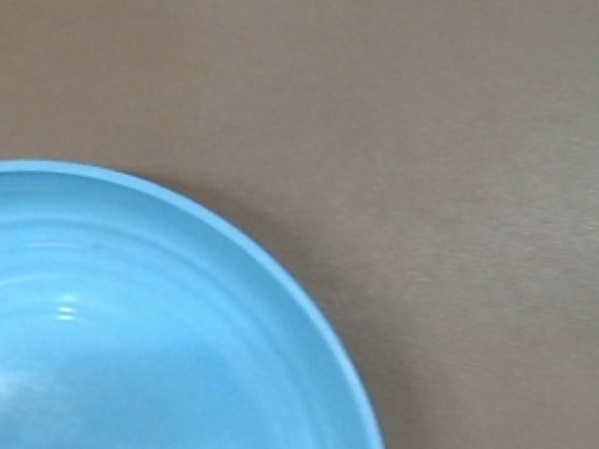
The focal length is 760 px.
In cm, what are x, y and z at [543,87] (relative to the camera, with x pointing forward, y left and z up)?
(22.9, -6.8, 3.8)

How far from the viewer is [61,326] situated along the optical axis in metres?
0.216

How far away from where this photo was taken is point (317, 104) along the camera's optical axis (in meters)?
0.229

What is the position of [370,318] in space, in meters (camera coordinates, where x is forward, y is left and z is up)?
(0.221, -0.020, -0.027)

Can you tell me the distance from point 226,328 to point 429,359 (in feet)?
0.192

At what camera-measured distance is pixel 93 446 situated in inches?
8.34

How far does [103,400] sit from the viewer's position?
0.213 meters

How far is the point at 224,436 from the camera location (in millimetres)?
211

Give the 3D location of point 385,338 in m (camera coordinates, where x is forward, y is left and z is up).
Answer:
(0.220, -0.025, -0.033)

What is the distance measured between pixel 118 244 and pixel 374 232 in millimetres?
73

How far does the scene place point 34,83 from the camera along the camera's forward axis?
0.756 feet

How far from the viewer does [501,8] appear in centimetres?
23.2

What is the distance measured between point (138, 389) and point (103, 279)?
0.110 ft

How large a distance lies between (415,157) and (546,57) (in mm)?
46

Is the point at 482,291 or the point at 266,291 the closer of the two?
the point at 266,291

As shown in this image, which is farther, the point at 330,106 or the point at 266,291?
the point at 330,106

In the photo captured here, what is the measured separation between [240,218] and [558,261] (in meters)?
0.091

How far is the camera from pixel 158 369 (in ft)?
0.702

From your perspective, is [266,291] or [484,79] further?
[484,79]

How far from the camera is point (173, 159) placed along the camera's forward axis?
22.7 centimetres

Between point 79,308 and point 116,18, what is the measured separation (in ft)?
0.289
